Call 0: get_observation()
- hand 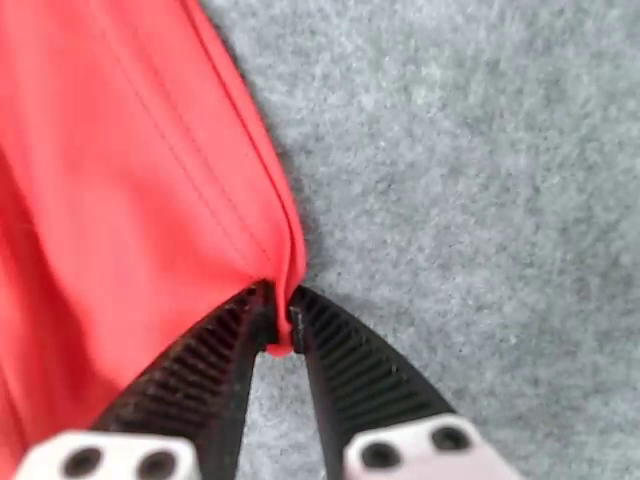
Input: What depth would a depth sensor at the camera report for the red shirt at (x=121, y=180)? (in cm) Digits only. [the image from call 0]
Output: 11
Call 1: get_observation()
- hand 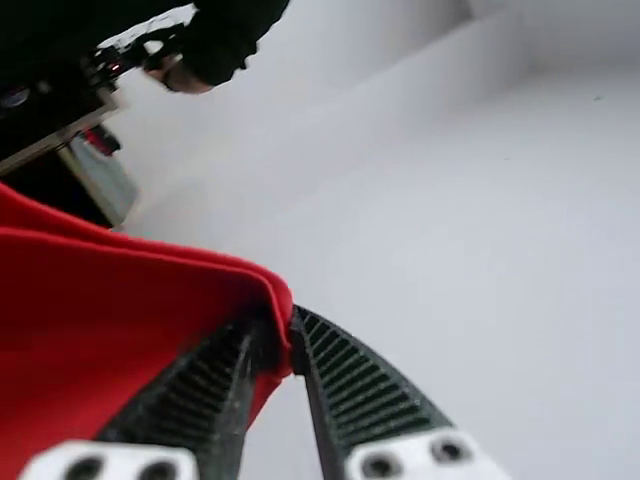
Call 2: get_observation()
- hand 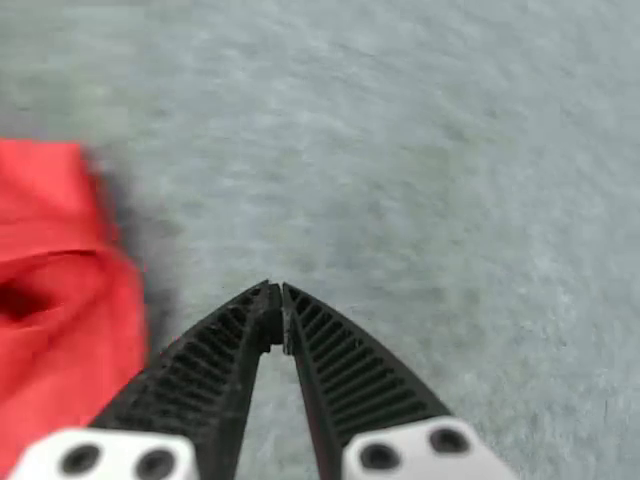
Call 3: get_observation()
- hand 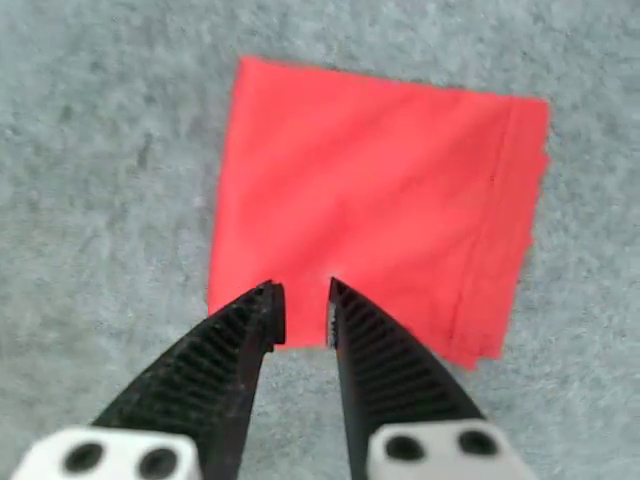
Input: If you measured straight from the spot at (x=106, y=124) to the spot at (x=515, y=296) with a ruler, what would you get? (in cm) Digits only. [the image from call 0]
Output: 11
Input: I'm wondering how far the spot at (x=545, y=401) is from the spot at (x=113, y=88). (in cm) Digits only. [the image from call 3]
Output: 32
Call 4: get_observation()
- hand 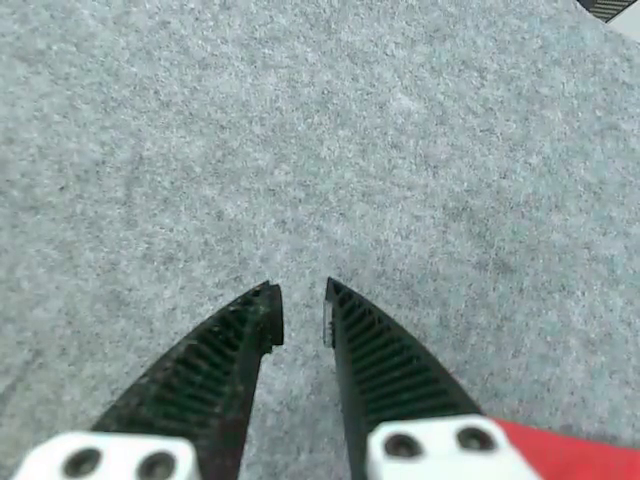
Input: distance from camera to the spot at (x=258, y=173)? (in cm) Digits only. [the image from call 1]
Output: 133
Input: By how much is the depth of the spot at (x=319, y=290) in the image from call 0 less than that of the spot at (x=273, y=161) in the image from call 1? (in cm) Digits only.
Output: 122
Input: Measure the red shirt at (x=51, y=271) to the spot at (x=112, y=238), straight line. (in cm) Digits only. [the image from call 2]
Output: 3
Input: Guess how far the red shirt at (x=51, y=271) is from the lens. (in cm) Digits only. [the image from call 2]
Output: 17
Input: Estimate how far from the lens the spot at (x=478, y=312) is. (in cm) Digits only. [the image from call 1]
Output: 63
